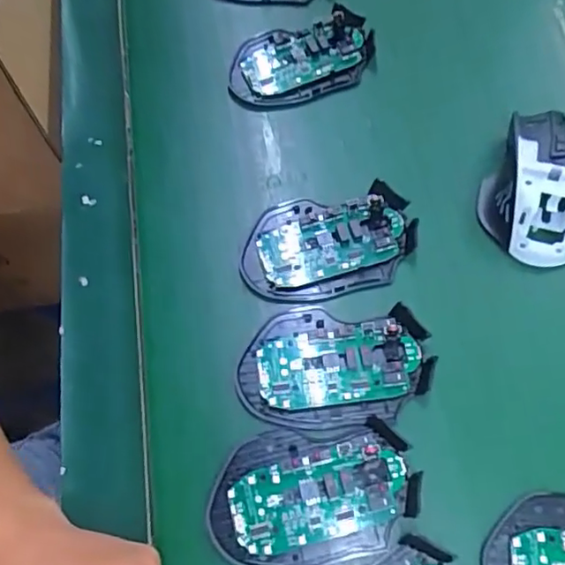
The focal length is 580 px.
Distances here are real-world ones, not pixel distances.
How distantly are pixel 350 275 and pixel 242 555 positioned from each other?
0.18 m

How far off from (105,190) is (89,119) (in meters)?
0.06

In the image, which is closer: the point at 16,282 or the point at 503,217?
the point at 503,217

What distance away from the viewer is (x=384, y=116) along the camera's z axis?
444mm

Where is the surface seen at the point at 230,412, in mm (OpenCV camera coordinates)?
(-31, 79, 353)

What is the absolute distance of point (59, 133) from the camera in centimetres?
44.1

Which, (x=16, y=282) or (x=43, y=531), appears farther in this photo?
(x=16, y=282)

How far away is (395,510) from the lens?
322mm

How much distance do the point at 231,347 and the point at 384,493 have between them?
0.12 metres

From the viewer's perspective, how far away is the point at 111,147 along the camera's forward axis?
438 millimetres

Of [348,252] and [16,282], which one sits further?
[16,282]

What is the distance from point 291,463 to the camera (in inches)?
13.11

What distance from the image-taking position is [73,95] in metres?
0.45

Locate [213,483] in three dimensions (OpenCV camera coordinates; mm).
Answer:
(-40, 116, 337)

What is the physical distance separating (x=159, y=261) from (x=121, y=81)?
0.540 ft

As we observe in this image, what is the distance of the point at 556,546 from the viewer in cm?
31.1

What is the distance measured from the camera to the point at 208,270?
1.294 ft

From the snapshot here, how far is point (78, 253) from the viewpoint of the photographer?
40.2 cm

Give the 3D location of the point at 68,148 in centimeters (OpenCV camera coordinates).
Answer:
(-15.9, -9.9, 43.3)

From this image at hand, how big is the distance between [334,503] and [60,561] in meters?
0.14

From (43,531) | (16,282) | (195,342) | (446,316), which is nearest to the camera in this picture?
(43,531)

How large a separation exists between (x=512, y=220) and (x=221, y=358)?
208 millimetres

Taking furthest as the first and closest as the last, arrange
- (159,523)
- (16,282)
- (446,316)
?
(16,282) → (446,316) → (159,523)
